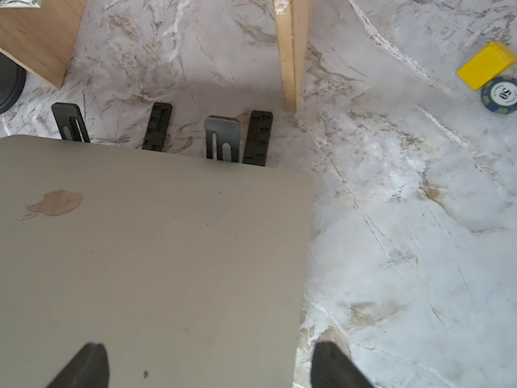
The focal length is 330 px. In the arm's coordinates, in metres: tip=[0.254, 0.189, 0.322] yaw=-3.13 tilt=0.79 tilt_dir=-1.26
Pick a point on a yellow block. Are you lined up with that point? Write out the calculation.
Yellow block: at (495, 58)
Where the gripper would land if it went straight down: (230, 345)
Gap right in the image ≈ 0.234 m
Gap up in the image ≈ 0.236 m
Image right, in the arm's axes = (cos(yaw), sin(yaw)) = (cos(-3.13), sin(-3.13)) = (-1.000, -0.012)
Image up, in the arm's axes = (-sin(yaw), cos(yaw)) = (0.012, -1.000)
Move = gap right × image right + gap up × image up = 0.234 × (-1.000, -0.012) + 0.236 × (0.012, -1.000) = (-0.231, -0.239) m
New position = tip + move = (0.254, 0.189) + (-0.231, -0.239) = (0.023, -0.050) m
Distance to move = √((-0.231)² + (-0.239)²) = 0.332 m
Lined up (within 0.02 m)? 0.332 ≥ 0.02, so no
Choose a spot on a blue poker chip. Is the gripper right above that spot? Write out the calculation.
Blue poker chip: at (505, 94)
Where the gripper would land if it went straight down: (230, 345)
Gap right in the image ≈ 0.244 m
Gap up in the image ≈ 0.204 m
Image right, in the arm's axes = (cos(yaw), sin(yaw)) = (cos(-3.13), sin(-3.13)) = (-1.000, -0.012)
Image up, in the arm's axes = (-sin(yaw), cos(yaw)) = (0.012, -1.000)
Move = gap right × image right + gap up × image up = 0.244 × (-1.000, -0.012) + 0.204 × (0.012, -1.000) = (-0.242, -0.207) m
New position = tip + move = (0.254, 0.189) + (-0.242, -0.207) = (0.012, -0.018) m
Distance to move = √((-0.242)² + (-0.207)²) = 0.318 m
Lined up (within 0.02 m)? 0.318 ≥ 0.02, so no
